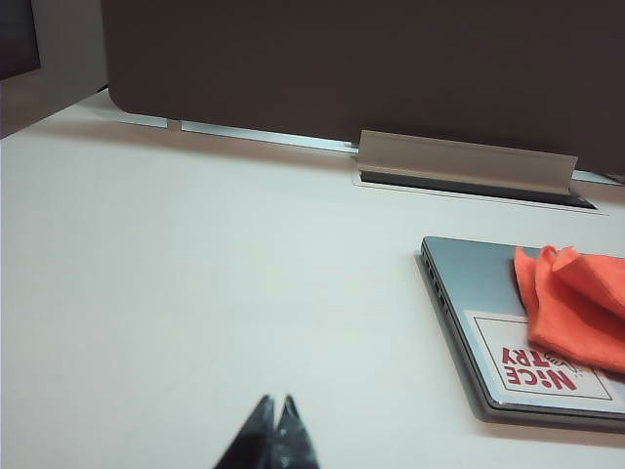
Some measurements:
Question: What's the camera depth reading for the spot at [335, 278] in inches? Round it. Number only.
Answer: 17

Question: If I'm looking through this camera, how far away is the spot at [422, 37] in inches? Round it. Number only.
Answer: 27

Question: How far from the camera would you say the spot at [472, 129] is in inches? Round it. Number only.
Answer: 30

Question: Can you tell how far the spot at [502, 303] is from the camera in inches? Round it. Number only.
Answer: 15

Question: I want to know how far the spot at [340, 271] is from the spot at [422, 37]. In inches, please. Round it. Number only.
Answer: 17

